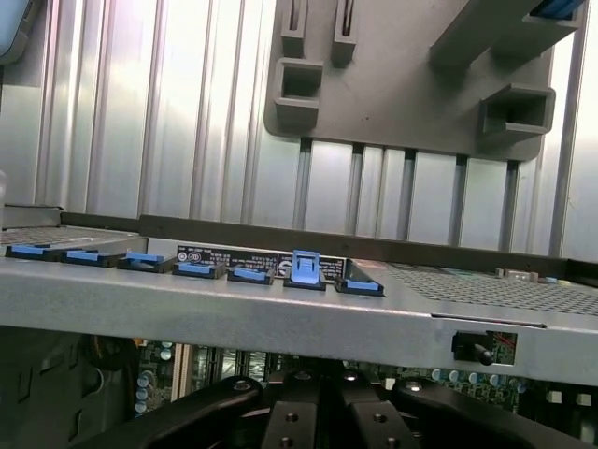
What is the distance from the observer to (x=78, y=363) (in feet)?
0.655

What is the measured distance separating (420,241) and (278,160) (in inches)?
4.83

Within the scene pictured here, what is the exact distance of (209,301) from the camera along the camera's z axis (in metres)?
0.110

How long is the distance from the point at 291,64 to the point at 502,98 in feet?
0.467

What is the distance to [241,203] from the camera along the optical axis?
27.6cm

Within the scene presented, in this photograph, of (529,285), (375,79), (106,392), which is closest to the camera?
(529,285)

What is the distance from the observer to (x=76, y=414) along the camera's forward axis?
0.203 m

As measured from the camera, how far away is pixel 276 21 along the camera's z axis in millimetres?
270

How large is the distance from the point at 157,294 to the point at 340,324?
5.6cm

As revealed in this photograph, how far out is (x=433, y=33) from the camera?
267 mm

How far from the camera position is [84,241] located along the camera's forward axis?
0.639 feet

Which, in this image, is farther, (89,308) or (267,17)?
(267,17)

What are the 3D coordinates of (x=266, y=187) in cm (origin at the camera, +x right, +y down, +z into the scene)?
(-2.4, -3.1, 27.6)

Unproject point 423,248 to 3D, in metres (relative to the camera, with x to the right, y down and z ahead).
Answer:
(0.091, 0.014, 0.266)

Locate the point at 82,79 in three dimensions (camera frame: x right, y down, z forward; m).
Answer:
(-0.162, -0.113, 0.274)

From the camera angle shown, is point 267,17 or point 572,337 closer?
point 572,337

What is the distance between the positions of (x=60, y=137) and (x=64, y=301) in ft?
0.713

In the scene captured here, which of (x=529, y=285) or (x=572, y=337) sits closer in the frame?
(x=572, y=337)

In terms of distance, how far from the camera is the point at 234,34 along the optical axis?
0.895 ft

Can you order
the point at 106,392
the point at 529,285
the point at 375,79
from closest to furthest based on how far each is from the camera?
the point at 529,285 → the point at 106,392 → the point at 375,79

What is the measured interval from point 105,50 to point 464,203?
0.295 metres

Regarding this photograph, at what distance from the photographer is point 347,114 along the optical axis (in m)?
0.270

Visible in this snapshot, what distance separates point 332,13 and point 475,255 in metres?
0.204
